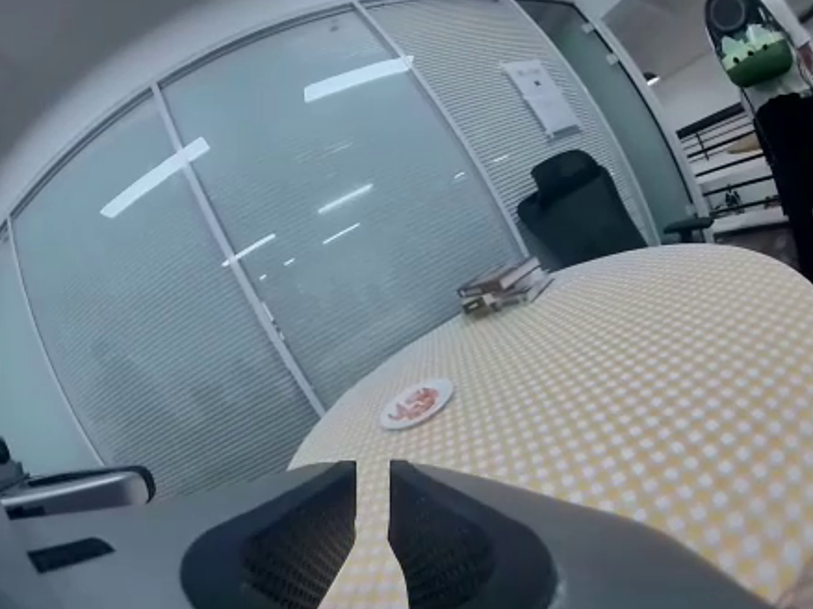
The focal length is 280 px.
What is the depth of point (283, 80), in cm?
97.6
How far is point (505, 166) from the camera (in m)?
1.117
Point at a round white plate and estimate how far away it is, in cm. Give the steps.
Location: (420, 401)
Edge pixels: (383, 426), (450, 381)
Size in pixels = √((450 − 383)² + (426 − 381)²) = 81 px
Actual size ≈ 15.2 cm
Distance = focal length × actual size / size in pixels = 280 × 15.2 / 81 = 52.5 cm
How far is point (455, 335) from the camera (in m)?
0.791
